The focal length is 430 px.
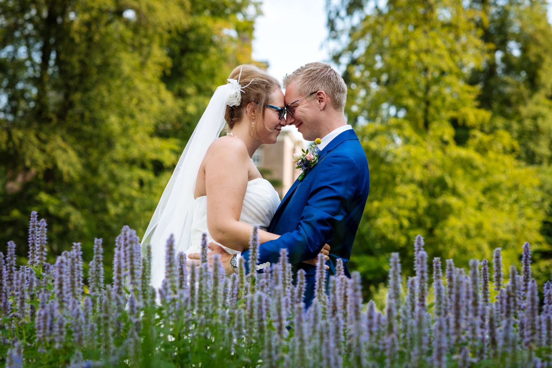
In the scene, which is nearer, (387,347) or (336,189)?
(387,347)

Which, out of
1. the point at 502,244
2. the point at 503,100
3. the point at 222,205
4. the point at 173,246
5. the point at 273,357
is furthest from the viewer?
the point at 503,100

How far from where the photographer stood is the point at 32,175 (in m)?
15.4

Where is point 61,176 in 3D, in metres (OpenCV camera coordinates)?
(-7.48, -0.25, 15.08)

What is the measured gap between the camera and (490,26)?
967 inches

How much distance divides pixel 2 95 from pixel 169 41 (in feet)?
33.5

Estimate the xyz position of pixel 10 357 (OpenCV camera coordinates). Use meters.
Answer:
(-1.08, 0.71, 1.76)

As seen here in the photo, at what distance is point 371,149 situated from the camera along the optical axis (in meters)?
13.1

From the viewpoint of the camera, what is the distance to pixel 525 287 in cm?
248

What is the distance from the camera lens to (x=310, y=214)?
3.28 meters

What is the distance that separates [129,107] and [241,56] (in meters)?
10.0

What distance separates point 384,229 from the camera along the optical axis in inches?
497

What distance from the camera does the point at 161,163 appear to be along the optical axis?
20.8 meters

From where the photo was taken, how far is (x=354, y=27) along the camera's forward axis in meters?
16.1

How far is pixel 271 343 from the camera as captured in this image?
1.73 metres

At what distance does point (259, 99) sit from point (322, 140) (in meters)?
0.72

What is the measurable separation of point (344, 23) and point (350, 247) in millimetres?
14759

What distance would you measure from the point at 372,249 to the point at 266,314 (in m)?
12.7

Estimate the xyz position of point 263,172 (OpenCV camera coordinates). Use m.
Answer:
(-0.54, -0.50, 19.03)

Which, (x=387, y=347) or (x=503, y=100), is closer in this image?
(x=387, y=347)

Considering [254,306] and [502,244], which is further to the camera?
[502,244]

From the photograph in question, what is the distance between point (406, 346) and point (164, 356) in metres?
1.10

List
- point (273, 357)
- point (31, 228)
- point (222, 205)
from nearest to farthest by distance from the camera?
point (273, 357), point (31, 228), point (222, 205)
